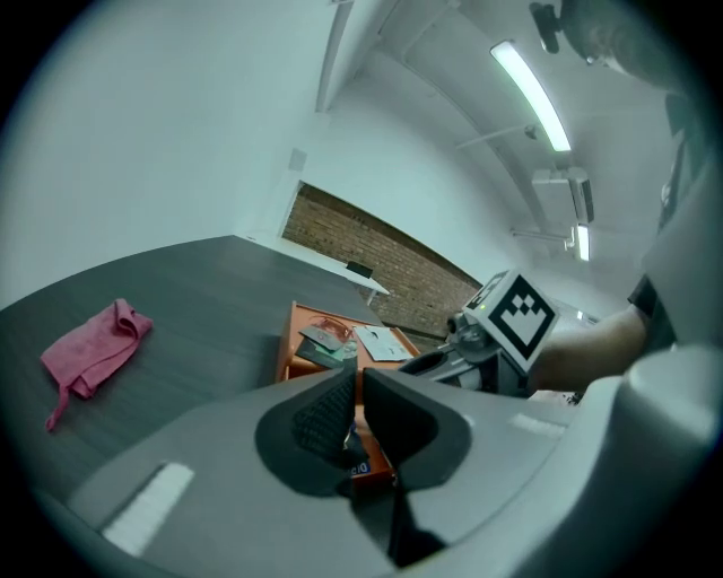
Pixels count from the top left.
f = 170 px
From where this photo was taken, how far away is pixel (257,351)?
9.7 in.
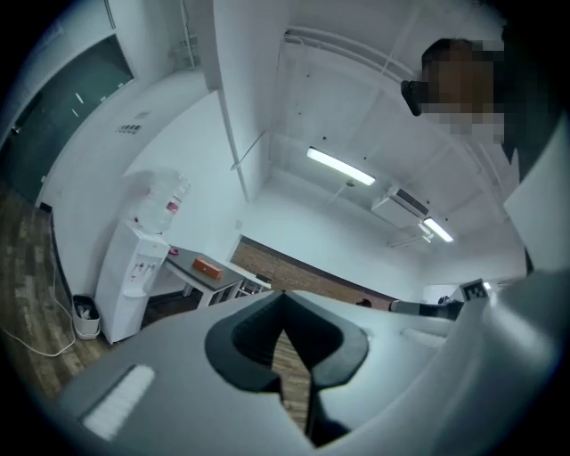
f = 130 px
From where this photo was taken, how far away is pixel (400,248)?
114.9 in.
